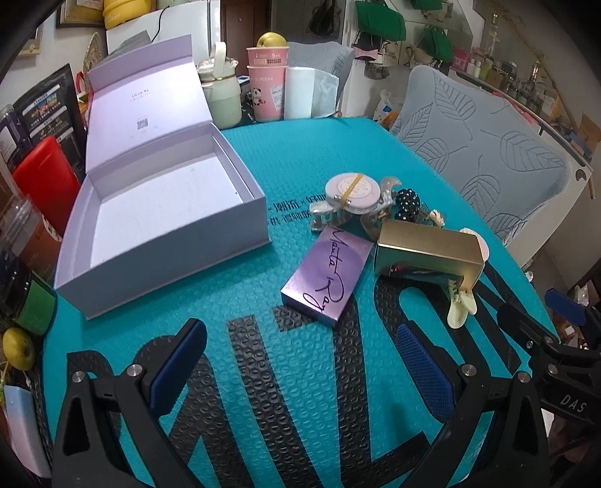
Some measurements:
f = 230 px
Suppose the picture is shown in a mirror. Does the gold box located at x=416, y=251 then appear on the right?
No

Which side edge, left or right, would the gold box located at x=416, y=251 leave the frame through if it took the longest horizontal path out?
Left

